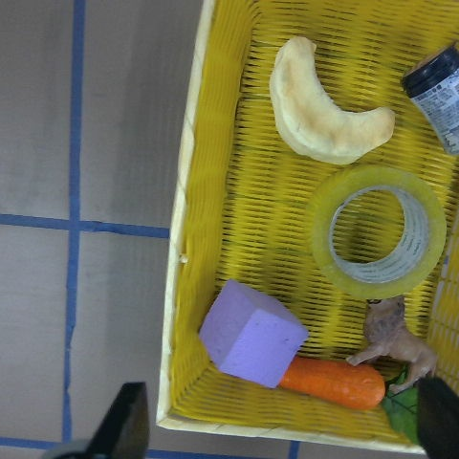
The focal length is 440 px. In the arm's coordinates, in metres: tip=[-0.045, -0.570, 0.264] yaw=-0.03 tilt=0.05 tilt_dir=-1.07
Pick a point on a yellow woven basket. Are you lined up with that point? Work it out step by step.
Yellow woven basket: pixel (239, 229)
Going straight down, the gripper lands at: (255, 253)
Gap right in the image ≈ -0.014 m
Gap up in the image ≈ 0.024 m
Image right, in the arm's axes = (cos(yaw), sin(yaw)) = (cos(-0.03), sin(-0.03)) = (1.000, -0.030)
Image up, in the arm's axes = (-sin(yaw), cos(yaw)) = (0.030, 1.000)
Move = gap right × image right + gap up × image up = -0.014 × (1.000, -0.030) + 0.024 × (0.030, 1.000) = (-0.013, 0.024) m
Goal = tip + move = (-0.045, -0.570) + (-0.013, 0.024) = (-0.058, -0.546) m
Distance to move = √((-0.013)² + 0.024²) = 0.027 m
Lined up (within 0.02 m)? 0.027 ≥ 0.02, so no
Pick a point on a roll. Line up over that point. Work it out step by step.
Roll: pixel (390, 276)
Going straight down, the gripper lands at: (255, 253)
Gap right in the image ≈ 0.113 m
Gap up in the image ≈ -0.016 m
Image right, in the arm's axes = (cos(yaw), sin(yaw)) = (cos(-0.03), sin(-0.03)) = (1.000, -0.030)
Image up, in the arm's axes = (-sin(yaw), cos(yaw)) = (0.030, 1.000)
Move = gap right × image right + gap up × image up = 0.113 × (1.000, -0.030) + (-0.016) × (0.030, 1.000) = (0.113, -0.019) m
Goal = tip + move = (-0.045, -0.570) + (0.113, -0.019) = (0.068, -0.589) m
Distance to move = √(0.113² + (-0.019)²) = 0.115 m
Lined up before the move (within 0.02 m)? 0.115 ≥ 0.02, so no
